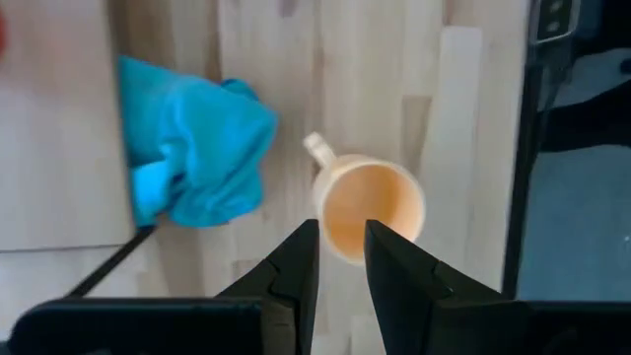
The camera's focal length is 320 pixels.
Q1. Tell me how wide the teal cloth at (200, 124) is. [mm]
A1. 129mm wide.

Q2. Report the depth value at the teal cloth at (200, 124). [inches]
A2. Depth: 10.5in.

